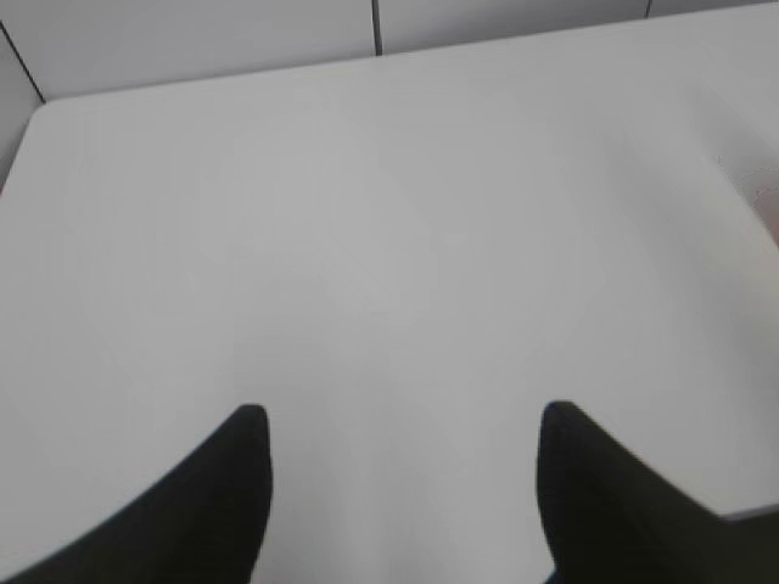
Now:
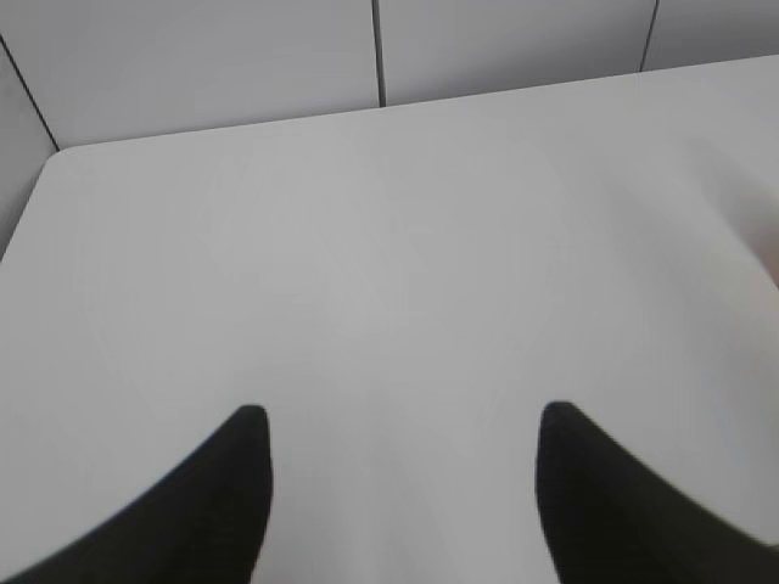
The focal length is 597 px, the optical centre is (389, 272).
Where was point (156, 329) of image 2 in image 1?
[152, 289]
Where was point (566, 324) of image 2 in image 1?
[565, 284]
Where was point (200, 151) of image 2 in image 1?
[190, 103]
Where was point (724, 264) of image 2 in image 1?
[725, 223]
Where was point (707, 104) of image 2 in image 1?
[714, 54]
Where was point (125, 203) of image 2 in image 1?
[116, 158]
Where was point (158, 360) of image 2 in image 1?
[155, 321]
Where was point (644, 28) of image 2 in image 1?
out of view
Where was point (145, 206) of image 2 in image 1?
[136, 161]
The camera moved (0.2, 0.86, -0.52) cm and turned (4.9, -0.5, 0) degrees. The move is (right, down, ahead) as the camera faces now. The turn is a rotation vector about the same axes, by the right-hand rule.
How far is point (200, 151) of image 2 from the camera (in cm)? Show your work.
Match in image 1: (190, 103)
Lens distortion: small
With the camera's turn undone = (190, 103) rotated by (-4.9, 0.5, 0) degrees = (200, 157)
Disparity in y = 157 - 151 = 6 px, too small to triangulate
Estimated depth ≈ 66.4 cm
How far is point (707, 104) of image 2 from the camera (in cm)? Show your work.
Match in image 1: (714, 54)
Lens distortion: small
With the camera's turn undone = (714, 54) rotated by (-4.9, 0.5, 0) degrees = (712, 109)
Disparity in x = 712 - 707 = 5 px, too small to triangulate
Estimated depth ≈ 67.1 cm
